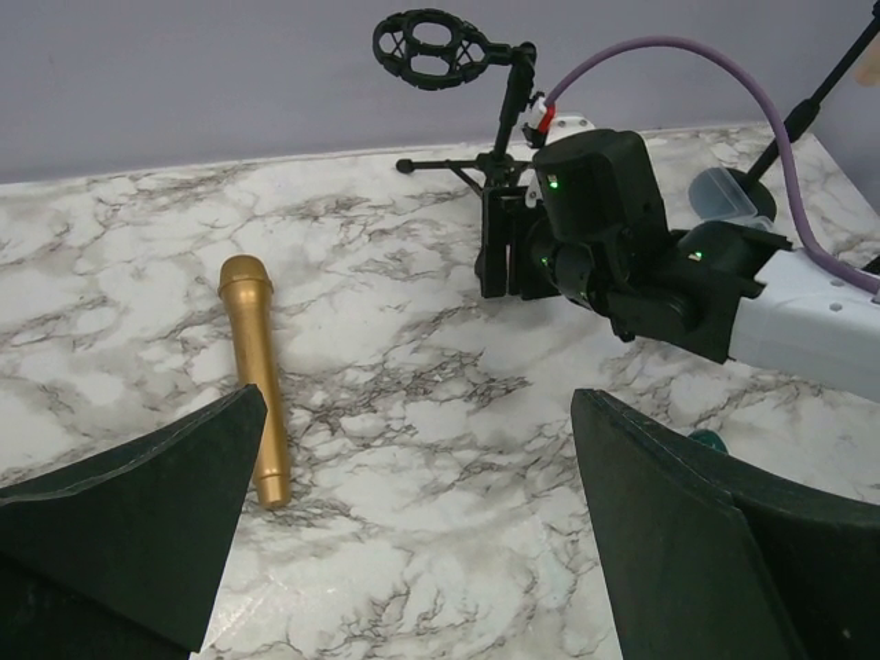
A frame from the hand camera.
tool tip to the gold microphone located at (245, 285) along axis (centimeters) = 26.8
the gold microphone located at (245, 285) offset left or right (centimeters) = 17.4 left
